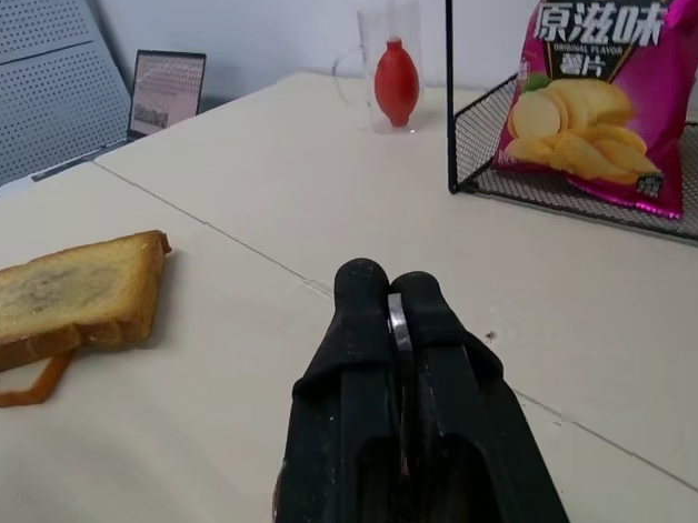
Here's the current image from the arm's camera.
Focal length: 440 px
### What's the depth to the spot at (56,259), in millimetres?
324 millimetres

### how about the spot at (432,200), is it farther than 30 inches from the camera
No

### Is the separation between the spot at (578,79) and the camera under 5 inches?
No

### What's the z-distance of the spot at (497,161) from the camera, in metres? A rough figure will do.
0.36 metres

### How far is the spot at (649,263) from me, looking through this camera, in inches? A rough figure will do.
11 inches

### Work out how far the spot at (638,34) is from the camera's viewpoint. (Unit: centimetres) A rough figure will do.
25 centimetres

